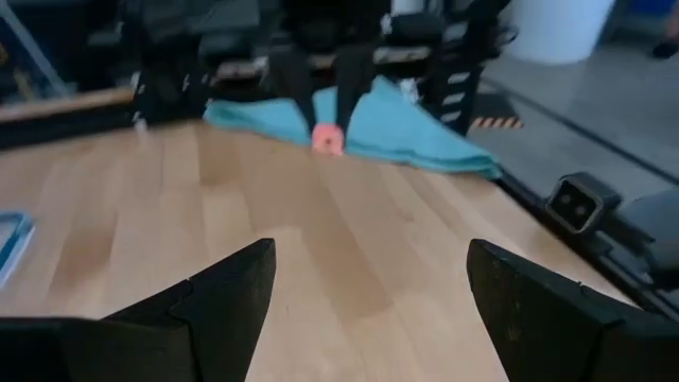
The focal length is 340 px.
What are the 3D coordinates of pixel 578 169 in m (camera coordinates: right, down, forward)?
(1.242, -0.132, 1.792)

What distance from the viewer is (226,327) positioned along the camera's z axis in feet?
0.235

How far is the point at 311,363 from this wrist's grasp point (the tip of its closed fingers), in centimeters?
18.3

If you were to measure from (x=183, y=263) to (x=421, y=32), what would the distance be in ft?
0.959

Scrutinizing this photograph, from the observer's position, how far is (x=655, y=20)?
3181 mm

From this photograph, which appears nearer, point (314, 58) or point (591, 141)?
point (314, 58)

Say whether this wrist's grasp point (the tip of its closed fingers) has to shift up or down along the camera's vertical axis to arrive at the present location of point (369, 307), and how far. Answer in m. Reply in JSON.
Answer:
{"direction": "down", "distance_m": 0.076}

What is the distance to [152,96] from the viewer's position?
556 mm

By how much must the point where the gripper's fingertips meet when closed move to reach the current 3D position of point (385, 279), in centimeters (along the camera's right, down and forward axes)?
(2.8, 5.8, 19.9)

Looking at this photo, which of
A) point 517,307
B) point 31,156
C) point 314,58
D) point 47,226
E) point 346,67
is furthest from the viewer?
point 31,156

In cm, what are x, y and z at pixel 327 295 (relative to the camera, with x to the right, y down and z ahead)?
(-1.3, 8.8, 29.8)

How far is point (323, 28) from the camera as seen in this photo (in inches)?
10.19

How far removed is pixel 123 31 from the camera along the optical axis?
1.590 ft

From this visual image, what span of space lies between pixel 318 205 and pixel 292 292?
0.377 feet

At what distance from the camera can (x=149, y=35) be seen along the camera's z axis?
18.12 inches

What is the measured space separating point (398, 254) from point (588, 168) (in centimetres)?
193.4

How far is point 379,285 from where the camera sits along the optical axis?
0.304 m

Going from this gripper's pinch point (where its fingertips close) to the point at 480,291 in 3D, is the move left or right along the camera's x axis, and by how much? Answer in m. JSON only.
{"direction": "right", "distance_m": 0.029}

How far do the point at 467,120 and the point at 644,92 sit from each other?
2.647 metres

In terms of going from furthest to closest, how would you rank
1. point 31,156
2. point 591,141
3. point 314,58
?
point 591,141
point 31,156
point 314,58

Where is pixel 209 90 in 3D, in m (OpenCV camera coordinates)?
(-0.216, -0.168, 0.554)

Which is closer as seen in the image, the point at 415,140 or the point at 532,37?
the point at 415,140

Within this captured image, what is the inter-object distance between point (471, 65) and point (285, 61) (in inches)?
21.79

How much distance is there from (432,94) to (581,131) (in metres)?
1.904

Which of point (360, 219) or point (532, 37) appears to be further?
point (532, 37)

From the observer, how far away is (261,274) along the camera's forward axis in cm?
9.1

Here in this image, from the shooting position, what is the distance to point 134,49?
0.490 metres
